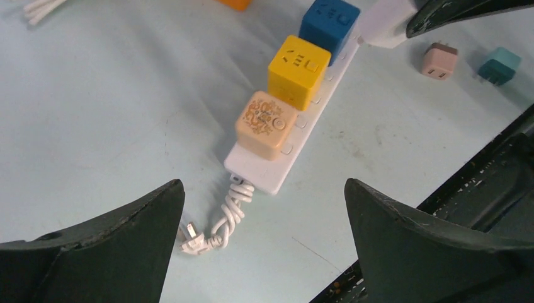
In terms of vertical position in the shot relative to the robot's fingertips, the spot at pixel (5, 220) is further down.
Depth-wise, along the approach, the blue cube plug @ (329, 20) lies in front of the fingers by 10.4in.
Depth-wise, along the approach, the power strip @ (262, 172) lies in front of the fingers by 4.6in.
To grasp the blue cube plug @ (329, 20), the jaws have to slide right.
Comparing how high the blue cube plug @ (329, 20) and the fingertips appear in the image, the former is higher.
